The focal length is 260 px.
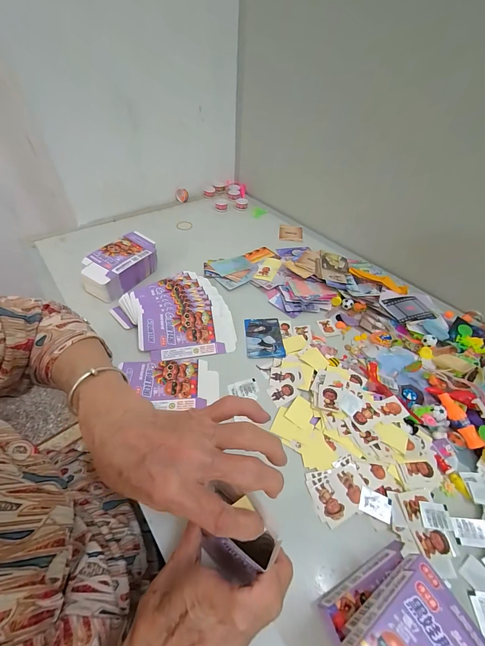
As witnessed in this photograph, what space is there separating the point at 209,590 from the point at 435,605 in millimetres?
168

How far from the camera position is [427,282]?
0.600m

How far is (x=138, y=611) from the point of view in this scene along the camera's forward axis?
20.6 centimetres

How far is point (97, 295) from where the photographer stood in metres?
0.487

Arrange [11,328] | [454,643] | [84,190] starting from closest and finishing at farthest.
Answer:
[454,643] < [11,328] < [84,190]

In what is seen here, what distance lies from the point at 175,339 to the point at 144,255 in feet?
0.655

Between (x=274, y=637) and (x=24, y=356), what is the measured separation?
1.133 ft

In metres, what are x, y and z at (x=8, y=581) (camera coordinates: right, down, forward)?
(-0.153, 0.169, 0.171)

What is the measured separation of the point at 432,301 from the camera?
0.534m

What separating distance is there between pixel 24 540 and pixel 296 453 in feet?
0.864

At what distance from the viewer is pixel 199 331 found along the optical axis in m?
0.433

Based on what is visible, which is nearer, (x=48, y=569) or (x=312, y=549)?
(x=48, y=569)

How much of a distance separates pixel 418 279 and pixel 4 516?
2.448ft

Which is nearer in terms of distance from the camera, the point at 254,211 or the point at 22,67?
the point at 22,67

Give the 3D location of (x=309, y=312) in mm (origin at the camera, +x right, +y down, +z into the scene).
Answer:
(128, -21, 500)

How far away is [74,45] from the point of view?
16.78 inches

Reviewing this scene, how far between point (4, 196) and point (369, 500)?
42.38 inches

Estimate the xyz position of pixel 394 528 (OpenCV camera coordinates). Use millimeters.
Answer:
(160, 216, 277)

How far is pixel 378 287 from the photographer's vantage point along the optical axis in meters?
0.531

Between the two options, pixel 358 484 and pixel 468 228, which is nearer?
pixel 358 484

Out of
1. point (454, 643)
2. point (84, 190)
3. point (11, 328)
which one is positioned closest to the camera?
point (454, 643)

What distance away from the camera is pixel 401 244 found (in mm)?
542

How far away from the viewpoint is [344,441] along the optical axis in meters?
0.332
